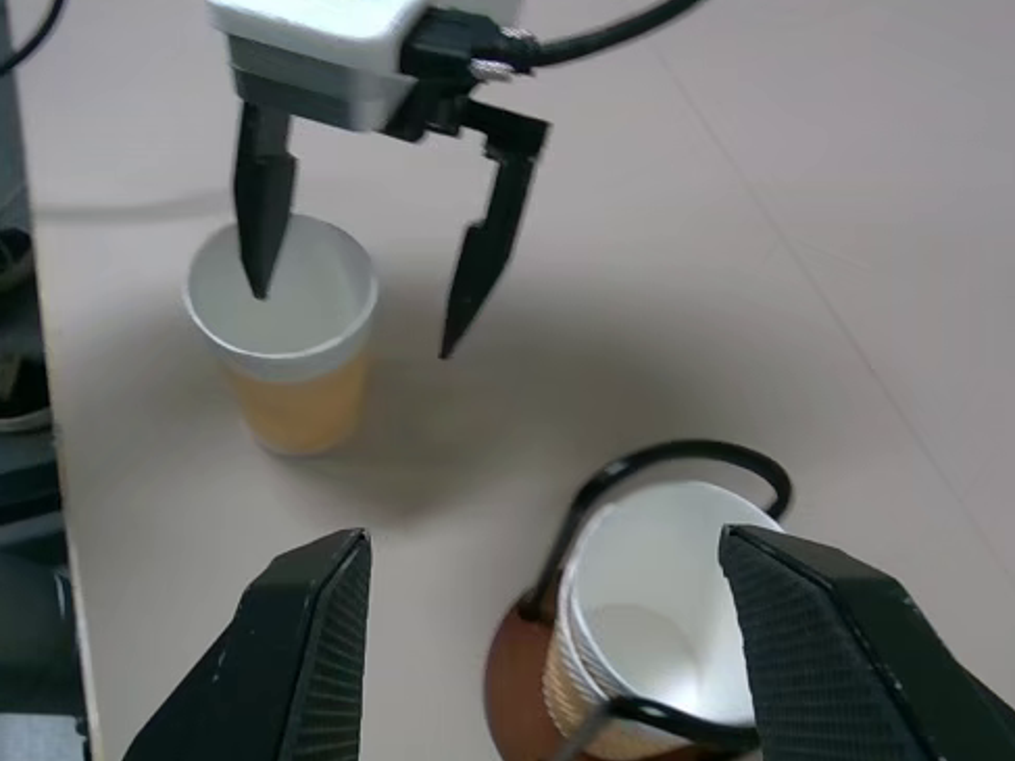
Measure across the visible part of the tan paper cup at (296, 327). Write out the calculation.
Real size ≈ 6.3 cm
Edge pixels: (225, 366), (375, 285)
Size in the image = sqrt((375 - 225)^2 + (366 - 285)^2) = 170 px
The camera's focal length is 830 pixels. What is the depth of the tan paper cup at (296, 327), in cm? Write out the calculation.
Distance from the camera = focal length * real size / size in the image = 830 * 6.3 / 170 = 30.8 cm
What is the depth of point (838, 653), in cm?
7.3
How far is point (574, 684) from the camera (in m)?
0.25
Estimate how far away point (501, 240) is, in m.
0.27
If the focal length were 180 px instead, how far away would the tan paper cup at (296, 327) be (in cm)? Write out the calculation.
Distance from the camera = focal length * real size / size in the image = 180 * 6.3 / 170 = 6.7 cm
